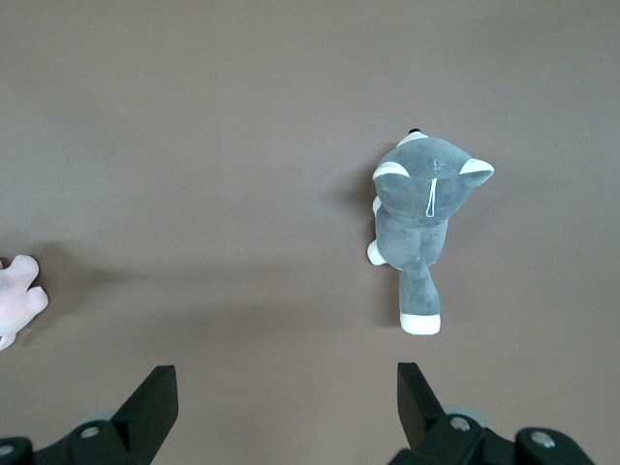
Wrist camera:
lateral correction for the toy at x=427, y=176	Right.
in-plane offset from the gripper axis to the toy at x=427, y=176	Right: 146 millimetres, up: 94 millimetres.
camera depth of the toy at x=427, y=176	432 millimetres.
